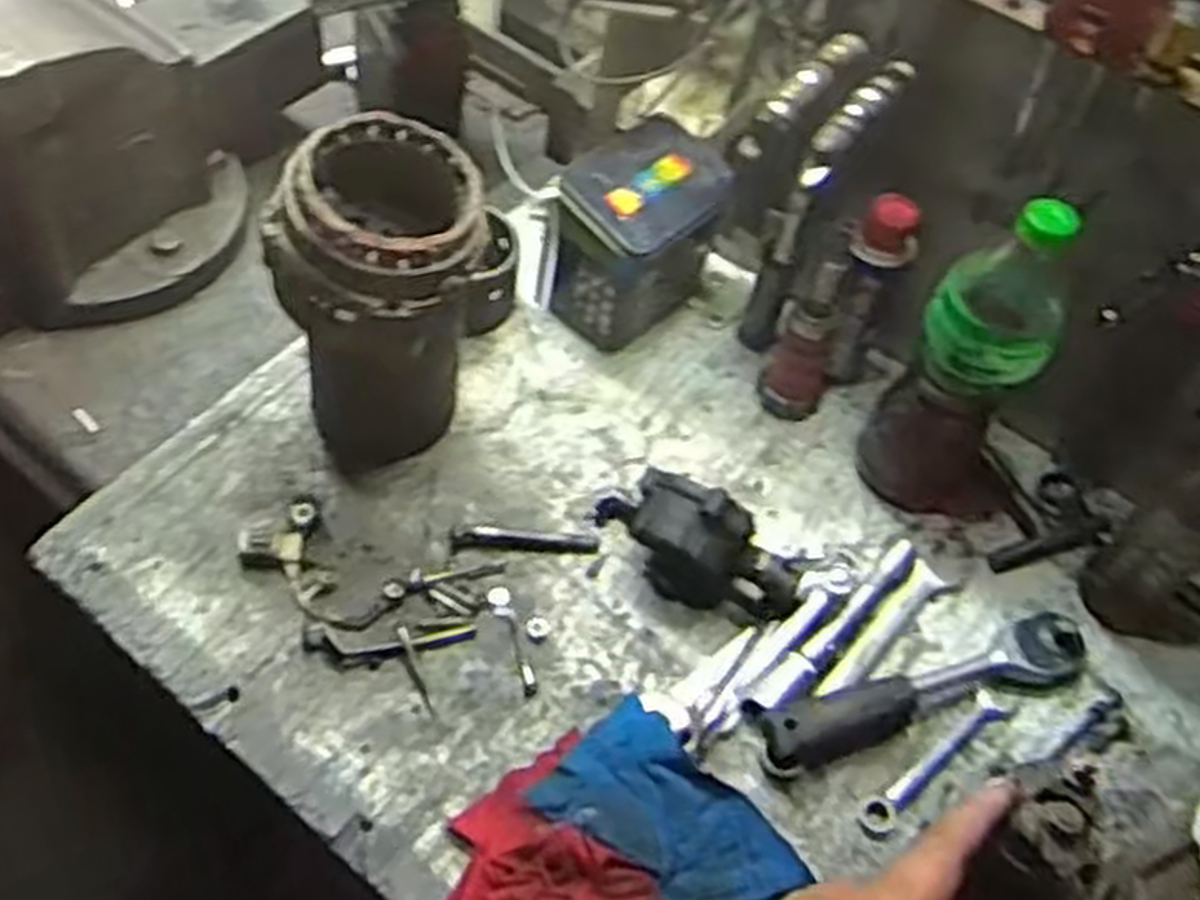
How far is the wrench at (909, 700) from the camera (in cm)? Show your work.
Opposite edges: (762, 752), (1085, 641)
Actual size across the line of sight ≈ 22.4 cm
Size in the image = √((1085 - 762)² + (752 - 641)²) = 342 px
Focal length ≈ 1230 px
Depth = focal length · actual size / size in the image = 1230 · 22.4 / 342 = 80.6 cm
